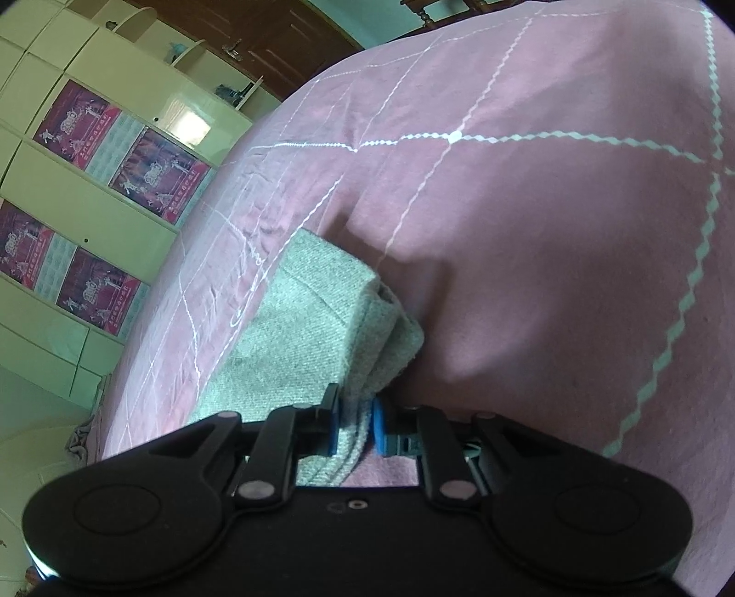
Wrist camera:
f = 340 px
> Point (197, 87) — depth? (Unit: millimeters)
1317
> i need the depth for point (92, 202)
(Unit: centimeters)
128.4
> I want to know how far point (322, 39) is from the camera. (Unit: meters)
1.774
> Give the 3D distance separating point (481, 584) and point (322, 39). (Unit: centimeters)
265.9
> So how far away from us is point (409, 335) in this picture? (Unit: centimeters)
11.9
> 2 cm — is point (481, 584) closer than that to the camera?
no
